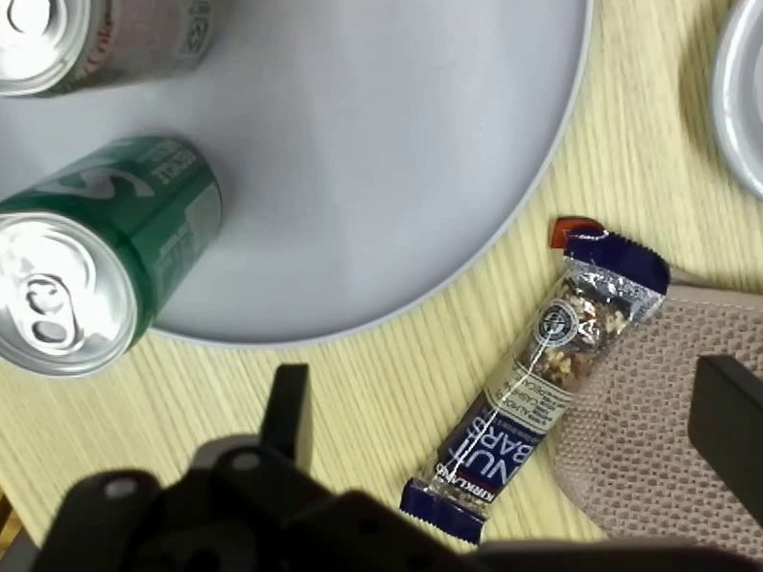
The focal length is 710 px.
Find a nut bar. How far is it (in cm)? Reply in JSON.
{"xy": [606, 295], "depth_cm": 28.8}
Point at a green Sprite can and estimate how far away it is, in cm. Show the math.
Position in the image: (79, 251)
Edge pixels: (52, 176), (138, 337)
Size in pixels = √((138 − 52)² + (337 − 176)²) = 183 px
True size ≈ 5.4 cm
Distance = focal length × true size ÷ size in pixels = 710 × 5.4 ÷ 183 = 21.0 cm
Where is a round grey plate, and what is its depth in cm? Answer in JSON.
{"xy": [373, 101], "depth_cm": 28.0}
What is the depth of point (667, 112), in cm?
27.8
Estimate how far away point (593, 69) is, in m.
0.274
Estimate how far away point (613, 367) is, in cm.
30.9
